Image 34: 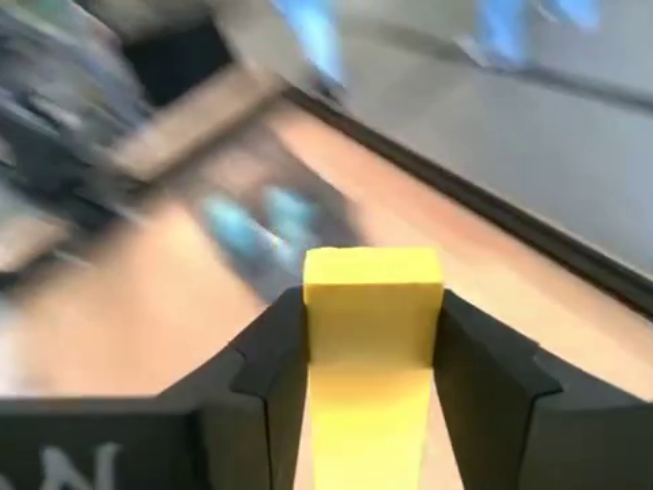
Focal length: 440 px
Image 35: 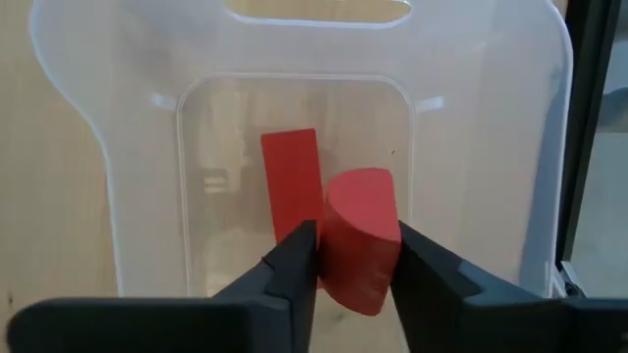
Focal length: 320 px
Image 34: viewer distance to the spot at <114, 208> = 639 mm
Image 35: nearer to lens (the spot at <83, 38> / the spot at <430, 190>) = The spot at <83, 38>
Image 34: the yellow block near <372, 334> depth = 96 mm
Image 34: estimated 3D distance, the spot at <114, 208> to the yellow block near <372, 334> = 635 mm
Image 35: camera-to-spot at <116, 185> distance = 157 mm
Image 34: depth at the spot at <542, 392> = 60 mm
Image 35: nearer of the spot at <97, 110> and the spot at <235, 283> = The spot at <235, 283>
